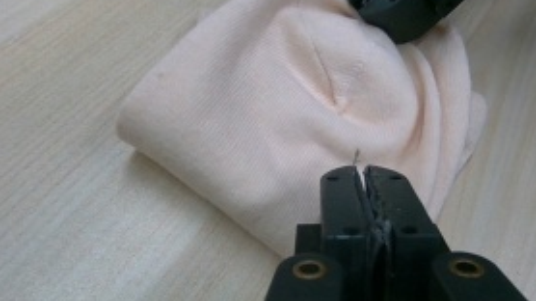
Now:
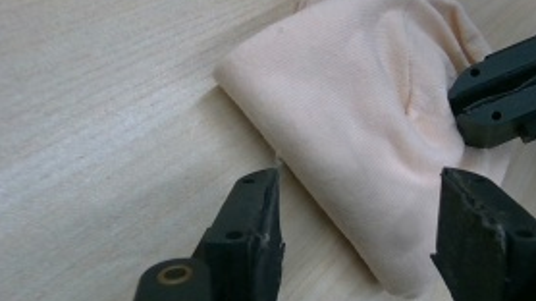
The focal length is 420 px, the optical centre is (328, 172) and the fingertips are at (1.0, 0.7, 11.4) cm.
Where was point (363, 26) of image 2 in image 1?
[252, 34]
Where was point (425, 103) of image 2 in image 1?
[349, 84]
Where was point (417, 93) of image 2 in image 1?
[337, 78]
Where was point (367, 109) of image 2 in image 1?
[280, 121]
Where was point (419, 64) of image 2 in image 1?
[327, 47]
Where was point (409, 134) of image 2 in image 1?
[335, 128]
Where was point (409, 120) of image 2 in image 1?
[336, 111]
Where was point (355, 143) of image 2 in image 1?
[279, 164]
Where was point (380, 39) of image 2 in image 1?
[276, 40]
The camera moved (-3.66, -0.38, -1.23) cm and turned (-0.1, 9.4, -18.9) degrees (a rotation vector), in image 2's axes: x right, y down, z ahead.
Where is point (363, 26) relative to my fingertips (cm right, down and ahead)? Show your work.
Same point in image 1: (252, 34)
Lens distortion: small
Without the rotation = (252, 34) rotated by (0.1, -9.4, 18.9) degrees = (231, -1)
Shift in x = 231 - 363 = -132 px
Pixels from centre = 231 - 328 = -97 px
Depth = (focal length * move right - pixels from centre * move ahead) / shift = (420 * (-3.66) - (-97) * (-1.23)) / (-132) = (-1537.2 - 119.31) / (-132) = -1656.51 / (-132) = 12.5 cm
Right of the camera = (x - centre x) * depth / focal length = (363 - 328) * 12.5 / 420 = 1.0 cm
Down from the camera = (y - centre y) * depth / focal length = (26 - 172) * 12.5 / 420 = -4.3 cm
Offset = (right, down, depth) - fingertips = (1.0, -4.3, 12.5) - (1.0, 0.7, 11.4) = (0.0, -5.0, 1.1) cm
Between the fingers? no
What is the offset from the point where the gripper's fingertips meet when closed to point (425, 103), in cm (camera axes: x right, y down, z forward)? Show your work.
Same point in image 1: (349, 84)
Lens distortion: small
Without the rotation = (349, 84) rotated by (0.1, -9.4, 18.9) degrees = (309, 84)
Shift in x = 309 - 425 = -116 px
Pixels from centre = 309 - 328 = -19 px
Depth = (focal length * move right - pixels from centre * move ahead) / shift = (420 * (-3.66) - (-19) * (-1.23)) / (-116) = (-1537.2 - 23.37) / (-116) = -1560.57 / (-116) = 13.5 cm
Right of the camera = (x - centre x) * depth / focal length = (425 - 328) * 13.5 / 420 = 3.1 cm
Down from the camera = (y - centre y) * depth / focal length = (103 - 172) * 13.5 / 420 = -2.2 cm
Offset = (right, down, depth) - fingertips = (3.1, -2.2, 13.5) - (1.0, 0.7, 11.4) = (2.1, -2.9, 2.1) cm
Between the fingers? no
